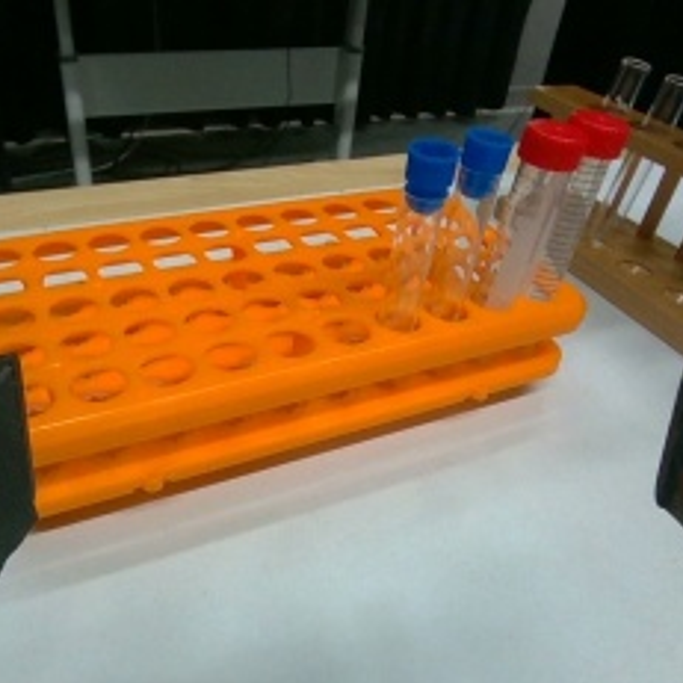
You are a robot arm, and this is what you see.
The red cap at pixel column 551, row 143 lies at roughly 8.2 in from the camera.
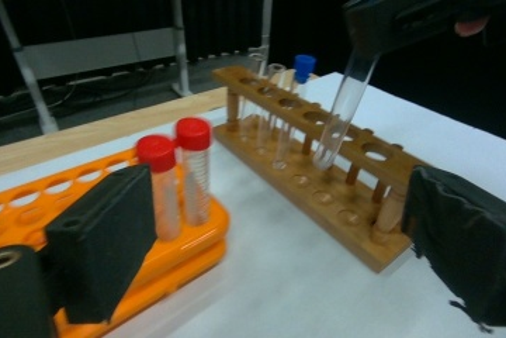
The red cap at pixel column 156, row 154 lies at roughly 5.9 in from the camera.
